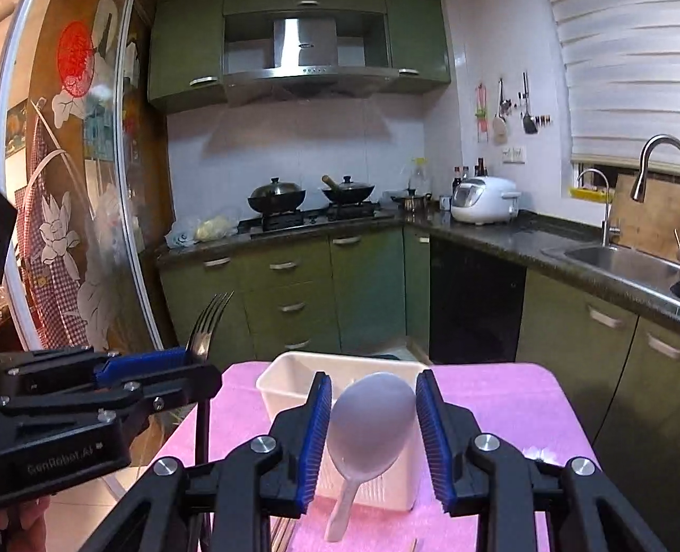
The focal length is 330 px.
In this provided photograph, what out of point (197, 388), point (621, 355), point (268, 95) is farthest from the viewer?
point (268, 95)

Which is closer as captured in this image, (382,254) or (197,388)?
(197,388)

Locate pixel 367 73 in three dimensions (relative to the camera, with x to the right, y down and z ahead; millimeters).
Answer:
(122, -1083, 1495)

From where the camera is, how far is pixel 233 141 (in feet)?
6.117

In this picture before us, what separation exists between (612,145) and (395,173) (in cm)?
145.1

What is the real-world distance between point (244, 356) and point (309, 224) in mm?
778

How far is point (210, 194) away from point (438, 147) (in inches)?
59.00

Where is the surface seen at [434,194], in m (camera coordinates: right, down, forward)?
(0.635, -0.570, 2.136)

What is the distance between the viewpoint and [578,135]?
3.610 feet

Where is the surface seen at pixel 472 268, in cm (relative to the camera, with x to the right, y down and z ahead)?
(49.3, -3.3, 115.0)

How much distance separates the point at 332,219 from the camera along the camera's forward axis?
1.735 metres

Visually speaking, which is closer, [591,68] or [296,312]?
[591,68]

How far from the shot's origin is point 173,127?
1.738 metres

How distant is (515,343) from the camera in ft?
3.129

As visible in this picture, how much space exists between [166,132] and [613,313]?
91.34 inches

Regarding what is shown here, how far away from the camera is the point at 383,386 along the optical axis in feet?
0.383

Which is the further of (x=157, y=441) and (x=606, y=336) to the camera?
(x=157, y=441)

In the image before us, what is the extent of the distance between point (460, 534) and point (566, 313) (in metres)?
0.717

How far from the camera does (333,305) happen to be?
67.91 inches

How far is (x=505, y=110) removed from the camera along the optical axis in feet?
4.721

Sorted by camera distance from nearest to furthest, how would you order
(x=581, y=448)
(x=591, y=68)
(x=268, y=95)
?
(x=581, y=448) < (x=591, y=68) < (x=268, y=95)

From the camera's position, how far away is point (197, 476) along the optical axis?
0.226ft

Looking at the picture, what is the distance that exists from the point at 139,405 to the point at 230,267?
1.494 meters
